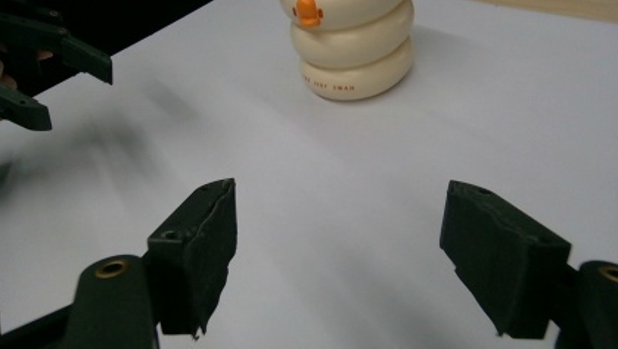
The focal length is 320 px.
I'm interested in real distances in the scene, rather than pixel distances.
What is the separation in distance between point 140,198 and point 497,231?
27.0 centimetres

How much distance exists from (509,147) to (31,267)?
14.34 inches

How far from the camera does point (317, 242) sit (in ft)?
0.666

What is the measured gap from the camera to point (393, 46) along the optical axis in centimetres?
24.3

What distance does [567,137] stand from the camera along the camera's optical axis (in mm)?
207

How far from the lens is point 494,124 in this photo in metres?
0.228

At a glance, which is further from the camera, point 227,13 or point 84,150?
point 227,13

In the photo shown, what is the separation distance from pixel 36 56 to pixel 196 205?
280 millimetres

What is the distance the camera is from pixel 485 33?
11.86 inches

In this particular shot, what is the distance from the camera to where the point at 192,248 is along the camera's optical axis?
68 millimetres

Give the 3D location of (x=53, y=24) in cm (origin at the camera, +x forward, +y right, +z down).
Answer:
(25.9, -20.8, -12.3)

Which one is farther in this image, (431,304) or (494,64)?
(494,64)

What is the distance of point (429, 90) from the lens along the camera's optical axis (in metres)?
0.266

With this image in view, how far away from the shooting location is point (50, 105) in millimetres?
424

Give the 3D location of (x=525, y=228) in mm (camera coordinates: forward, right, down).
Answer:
(71, 48, 12)

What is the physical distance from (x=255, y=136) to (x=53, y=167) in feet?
0.741

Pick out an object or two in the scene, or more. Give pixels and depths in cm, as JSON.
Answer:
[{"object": "holder", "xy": [353, 43], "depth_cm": 23.5}]
